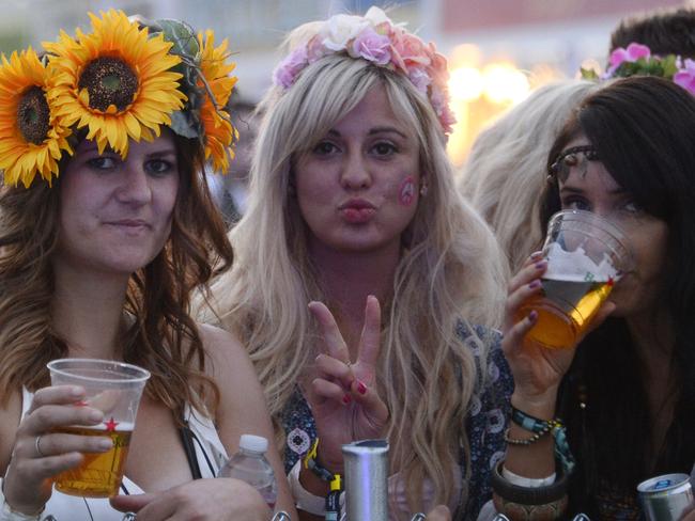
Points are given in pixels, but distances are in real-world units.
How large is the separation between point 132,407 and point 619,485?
1928 millimetres

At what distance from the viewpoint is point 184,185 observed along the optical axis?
653 cm

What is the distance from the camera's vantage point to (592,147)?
6.27 meters

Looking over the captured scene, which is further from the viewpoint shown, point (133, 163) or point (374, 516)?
point (133, 163)

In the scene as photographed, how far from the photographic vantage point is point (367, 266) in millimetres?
7785

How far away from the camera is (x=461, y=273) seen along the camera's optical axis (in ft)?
26.3

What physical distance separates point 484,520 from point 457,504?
54 centimetres

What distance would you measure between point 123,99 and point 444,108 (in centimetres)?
244

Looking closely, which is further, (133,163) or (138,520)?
(133,163)

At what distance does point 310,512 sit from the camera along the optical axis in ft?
21.5

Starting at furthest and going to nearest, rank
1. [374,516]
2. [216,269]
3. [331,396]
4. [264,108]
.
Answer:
[264,108] → [216,269] → [331,396] → [374,516]

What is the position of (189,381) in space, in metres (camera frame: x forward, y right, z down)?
(6.39, -0.44, 0.34)

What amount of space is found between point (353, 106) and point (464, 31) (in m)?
46.2

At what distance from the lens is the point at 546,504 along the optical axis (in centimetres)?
603

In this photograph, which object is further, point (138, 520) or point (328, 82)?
point (328, 82)

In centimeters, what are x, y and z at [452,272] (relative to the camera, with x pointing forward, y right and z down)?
(803, 37, 4)

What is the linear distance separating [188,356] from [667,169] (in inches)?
57.9

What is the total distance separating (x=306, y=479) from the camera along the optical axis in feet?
21.4

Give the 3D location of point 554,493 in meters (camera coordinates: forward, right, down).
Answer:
(6.04, 0.55, 0.62)

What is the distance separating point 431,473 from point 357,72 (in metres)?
1.52

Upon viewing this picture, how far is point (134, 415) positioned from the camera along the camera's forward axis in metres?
4.90

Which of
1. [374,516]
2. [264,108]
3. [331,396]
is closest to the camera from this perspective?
[374,516]

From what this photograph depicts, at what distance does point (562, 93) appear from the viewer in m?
9.73
